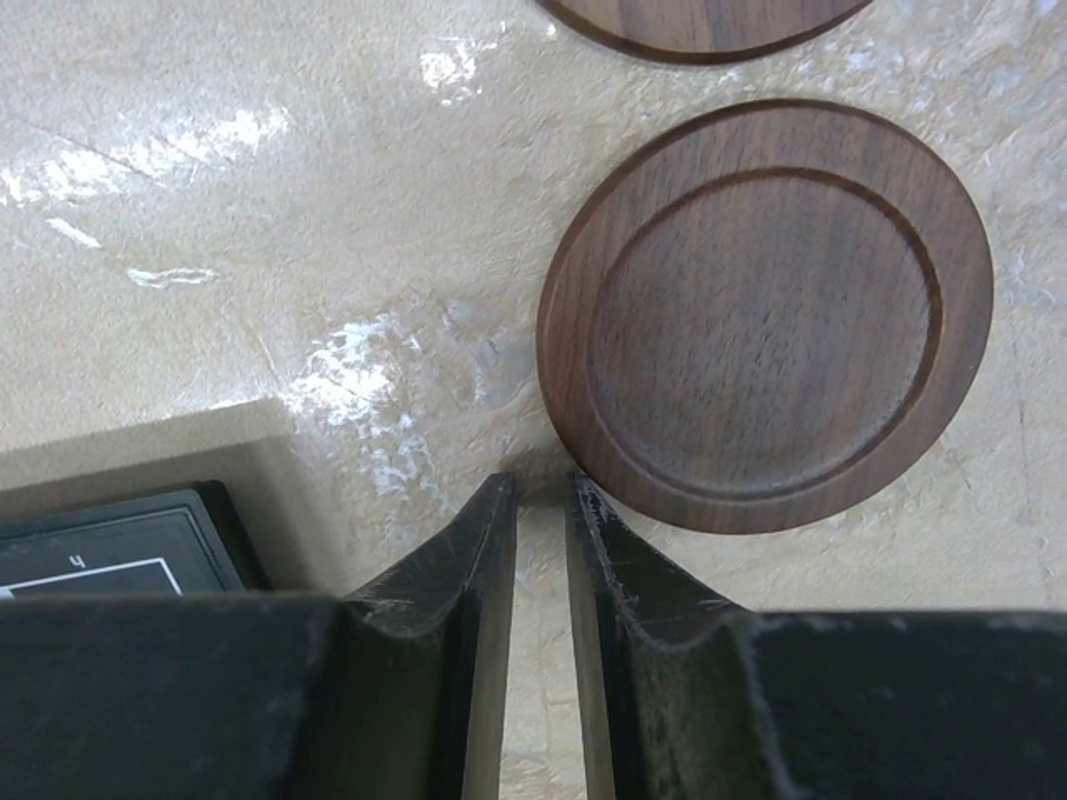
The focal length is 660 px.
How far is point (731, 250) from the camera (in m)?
0.125
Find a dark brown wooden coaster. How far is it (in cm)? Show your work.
Pixel: (769, 295)
Opposite edges: (539, 317), (989, 317)
Size in pixels = 989 - 539 = 450 px
Real size: about 8.9 cm
Depth = focal length * real size / size in pixels = 660 * 8.9 / 450 = 13.1 cm
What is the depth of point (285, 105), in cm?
11.9
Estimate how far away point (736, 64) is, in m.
0.115
